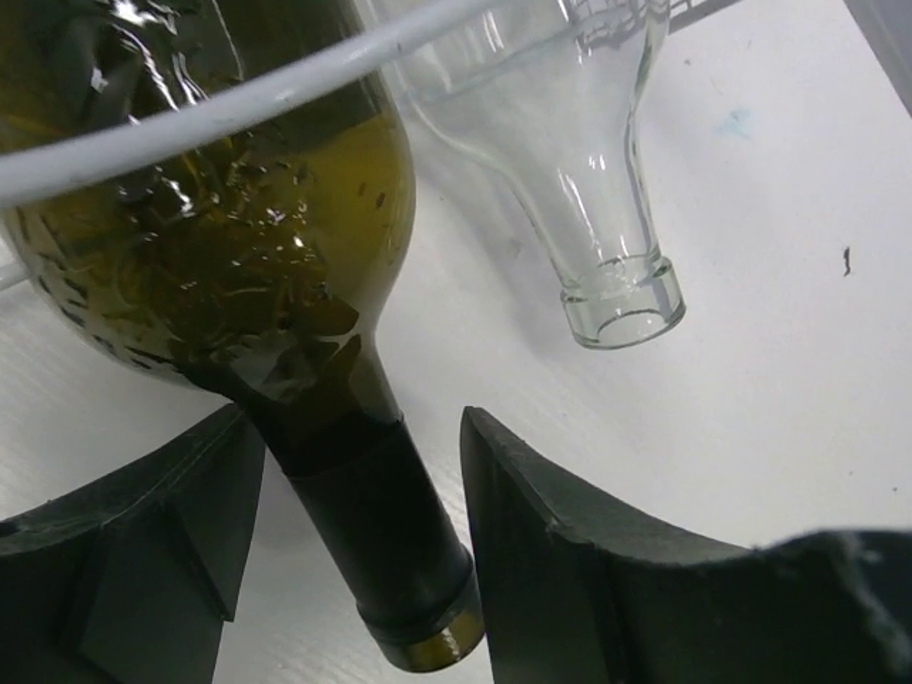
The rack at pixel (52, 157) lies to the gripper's left.
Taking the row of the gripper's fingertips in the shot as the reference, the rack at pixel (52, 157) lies above it.
